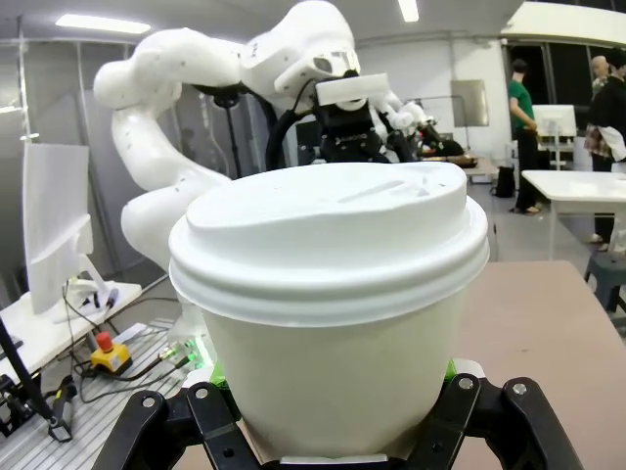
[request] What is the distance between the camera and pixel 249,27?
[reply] Its depth is about 3709 millimeters.
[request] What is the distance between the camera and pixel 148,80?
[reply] Its depth is about 614 millimeters.
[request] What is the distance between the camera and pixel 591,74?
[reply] Its depth is about 4135 millimeters.
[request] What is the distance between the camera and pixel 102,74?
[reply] Its depth is about 592 millimeters.
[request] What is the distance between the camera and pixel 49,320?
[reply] Its depth is about 803 millimeters.
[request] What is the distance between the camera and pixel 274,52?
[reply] Its depth is about 468 millimeters.
